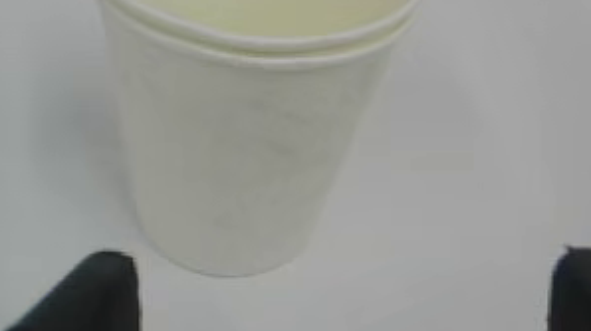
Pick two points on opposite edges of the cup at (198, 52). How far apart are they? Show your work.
True size ≈ 6.6 cm
Endpoints: (100, 7), (355, 126)
Size in pixels = √((355 − 100)² + (126 − 7)²) = 281 px
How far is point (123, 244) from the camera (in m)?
0.257
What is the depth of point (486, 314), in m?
0.257
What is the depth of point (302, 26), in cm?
26.3
